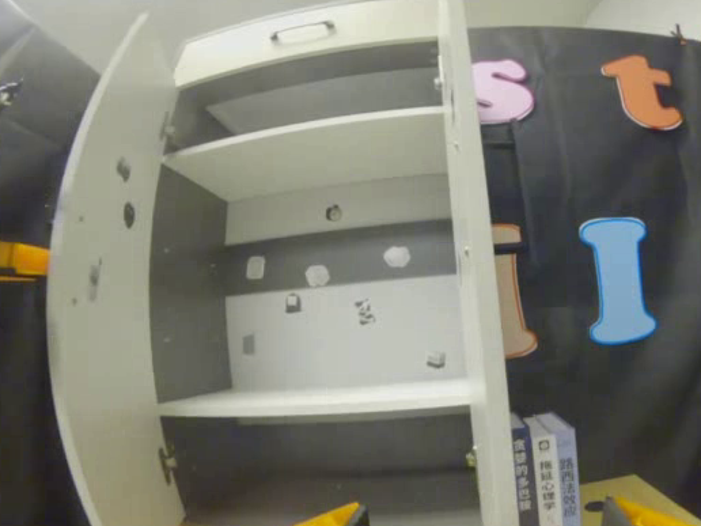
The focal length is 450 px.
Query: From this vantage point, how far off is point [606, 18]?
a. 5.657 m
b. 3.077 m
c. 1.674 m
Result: c. 1.674 m
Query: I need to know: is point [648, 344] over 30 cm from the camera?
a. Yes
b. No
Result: a. Yes
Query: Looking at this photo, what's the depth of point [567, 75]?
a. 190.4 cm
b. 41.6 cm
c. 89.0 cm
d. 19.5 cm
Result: c. 89.0 cm
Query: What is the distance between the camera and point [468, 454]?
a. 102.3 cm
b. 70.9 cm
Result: b. 70.9 cm
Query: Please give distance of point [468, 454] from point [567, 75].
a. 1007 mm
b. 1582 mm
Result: a. 1007 mm
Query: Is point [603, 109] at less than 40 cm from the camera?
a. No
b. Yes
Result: a. No
